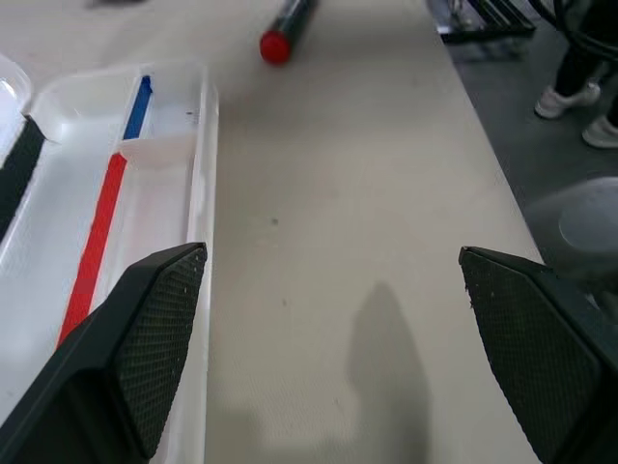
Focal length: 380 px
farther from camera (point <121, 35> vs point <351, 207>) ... Point <121, 35>.
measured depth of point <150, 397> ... 6.6cm.
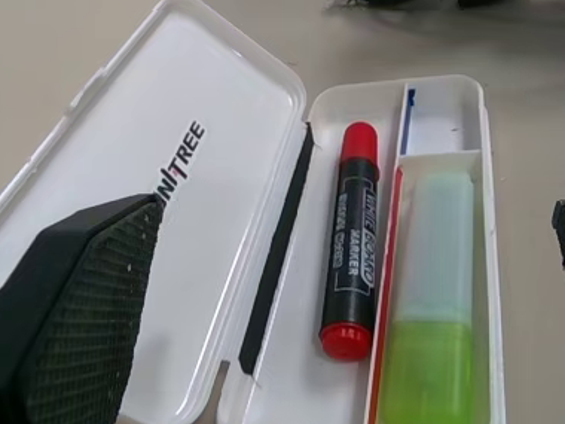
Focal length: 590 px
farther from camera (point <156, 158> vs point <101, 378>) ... Point <156, 158>.
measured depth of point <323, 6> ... 42.3cm.
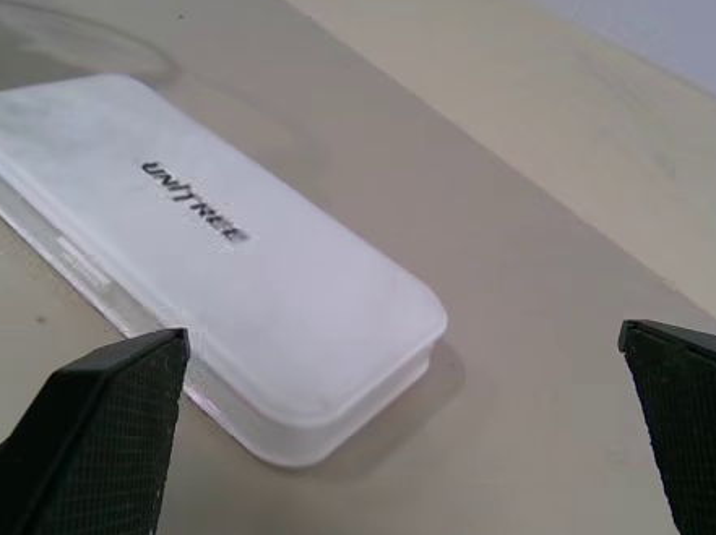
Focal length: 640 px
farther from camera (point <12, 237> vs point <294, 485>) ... Point <12, 237>.
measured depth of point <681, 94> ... 66.9cm.
